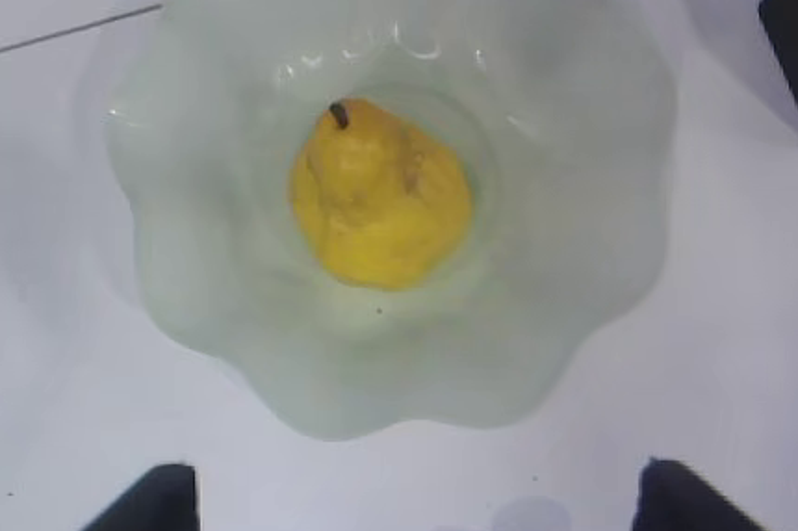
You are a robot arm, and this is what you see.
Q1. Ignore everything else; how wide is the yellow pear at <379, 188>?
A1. roughly 7.0 cm

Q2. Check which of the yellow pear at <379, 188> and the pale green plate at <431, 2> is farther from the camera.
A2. My answer is the pale green plate.

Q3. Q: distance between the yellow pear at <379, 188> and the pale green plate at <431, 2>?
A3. Just about 10.9 cm.

